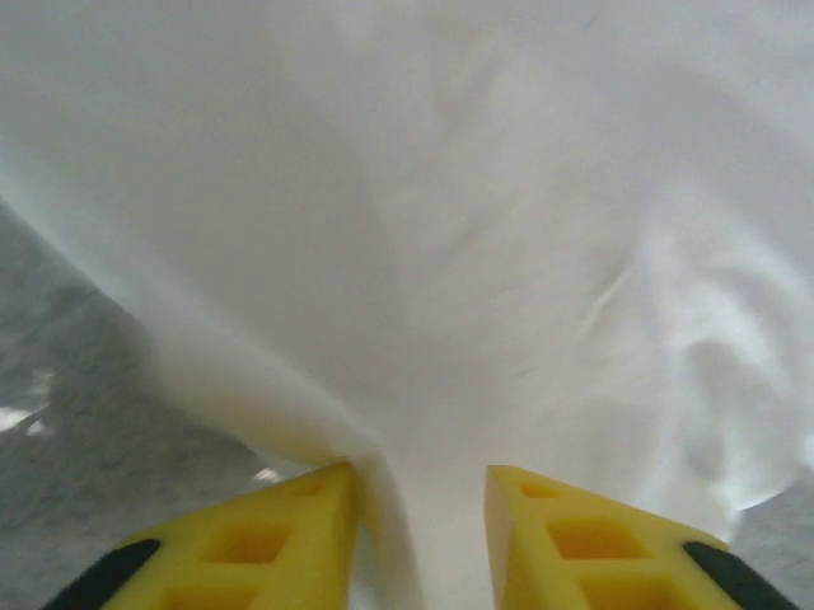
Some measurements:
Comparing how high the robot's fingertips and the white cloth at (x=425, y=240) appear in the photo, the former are lower.
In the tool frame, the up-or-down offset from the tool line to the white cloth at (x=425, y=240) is 3.8 centimeters up.
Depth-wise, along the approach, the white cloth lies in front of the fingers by 3.4 centimeters.
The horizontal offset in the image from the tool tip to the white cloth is 0.1 centimeters to the right.
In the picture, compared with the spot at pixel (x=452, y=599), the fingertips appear higher.
